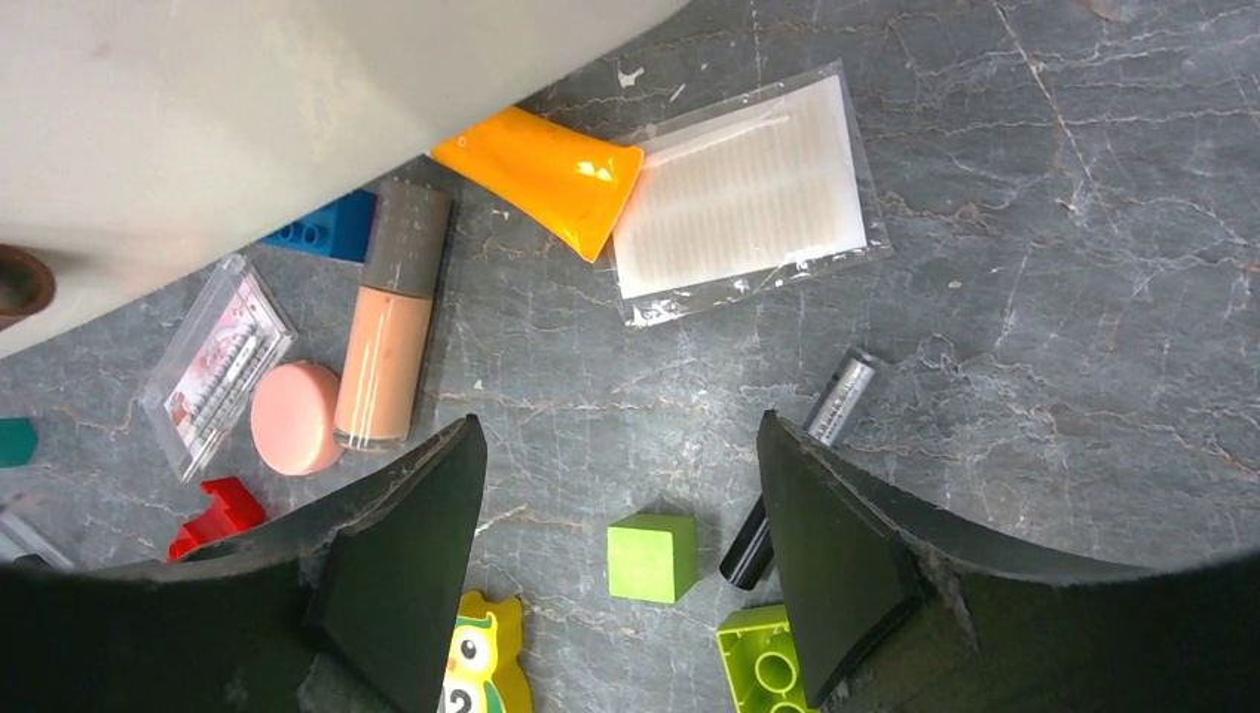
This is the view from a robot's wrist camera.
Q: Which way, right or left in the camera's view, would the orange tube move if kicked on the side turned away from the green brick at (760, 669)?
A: right
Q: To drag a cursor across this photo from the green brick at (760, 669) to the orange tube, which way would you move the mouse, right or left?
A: left
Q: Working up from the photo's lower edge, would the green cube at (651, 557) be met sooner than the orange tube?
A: yes
